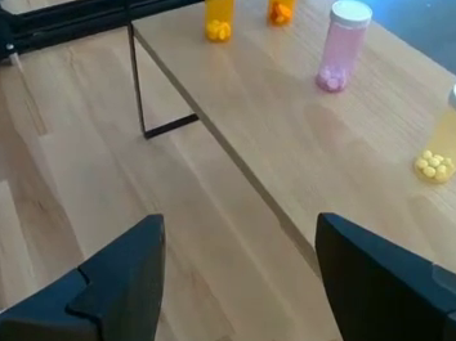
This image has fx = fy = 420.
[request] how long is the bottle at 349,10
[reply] I'd say 2.5 in.
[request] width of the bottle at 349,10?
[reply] I'd put it at 0.9 in.
